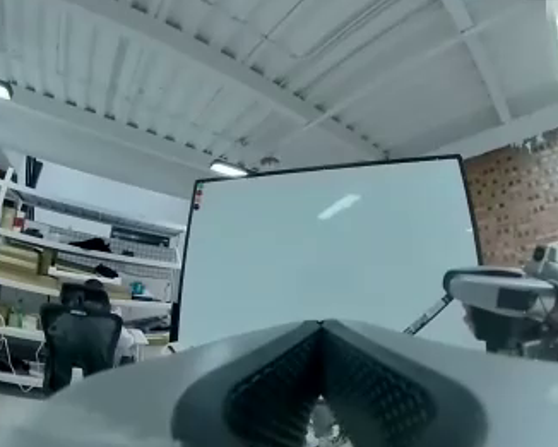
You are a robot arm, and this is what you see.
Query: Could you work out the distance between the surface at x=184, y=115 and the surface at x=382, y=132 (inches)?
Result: Roughly 83 in.
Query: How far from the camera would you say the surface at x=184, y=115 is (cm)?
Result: Estimated at 244 cm.
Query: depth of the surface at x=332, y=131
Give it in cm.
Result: About 238 cm from the camera.
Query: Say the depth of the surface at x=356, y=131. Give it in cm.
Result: Somewhere near 256 cm.
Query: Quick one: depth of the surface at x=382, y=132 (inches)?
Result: About 100 in from the camera.
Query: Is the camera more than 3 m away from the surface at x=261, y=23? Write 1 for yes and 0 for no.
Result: 0
